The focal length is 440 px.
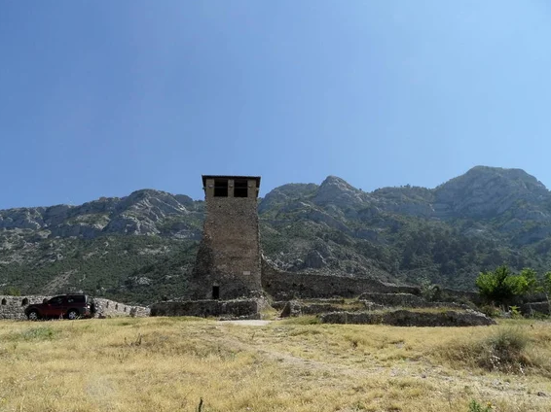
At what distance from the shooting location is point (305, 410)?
7342mm

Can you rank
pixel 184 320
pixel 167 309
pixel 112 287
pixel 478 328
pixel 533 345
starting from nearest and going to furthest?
pixel 533 345 → pixel 478 328 → pixel 184 320 → pixel 167 309 → pixel 112 287

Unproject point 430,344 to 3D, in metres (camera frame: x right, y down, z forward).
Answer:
(4.36, 3.90, 12.43)

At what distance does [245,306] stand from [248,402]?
14.4m

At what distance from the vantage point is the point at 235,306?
22.4 metres

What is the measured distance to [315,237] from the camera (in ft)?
221

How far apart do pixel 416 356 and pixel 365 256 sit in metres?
62.1

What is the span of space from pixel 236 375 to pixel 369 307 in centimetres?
1314

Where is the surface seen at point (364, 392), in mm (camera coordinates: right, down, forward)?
(1658, 3474, 8226)

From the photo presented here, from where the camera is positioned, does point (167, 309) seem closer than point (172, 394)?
No

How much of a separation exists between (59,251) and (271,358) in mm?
72295

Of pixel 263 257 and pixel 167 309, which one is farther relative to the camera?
pixel 263 257

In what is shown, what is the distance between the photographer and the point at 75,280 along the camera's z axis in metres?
58.0

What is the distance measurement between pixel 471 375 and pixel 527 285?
123 ft

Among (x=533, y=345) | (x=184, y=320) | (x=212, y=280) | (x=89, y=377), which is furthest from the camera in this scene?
(x=212, y=280)

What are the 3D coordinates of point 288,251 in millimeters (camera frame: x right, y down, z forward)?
(1819, 6306, 61422)

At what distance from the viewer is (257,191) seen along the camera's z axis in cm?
3058

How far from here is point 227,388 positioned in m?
8.97

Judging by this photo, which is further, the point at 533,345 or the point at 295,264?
the point at 295,264

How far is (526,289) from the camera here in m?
42.3

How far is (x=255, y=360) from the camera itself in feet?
37.2

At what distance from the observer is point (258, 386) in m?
8.80

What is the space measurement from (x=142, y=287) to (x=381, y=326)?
41482mm
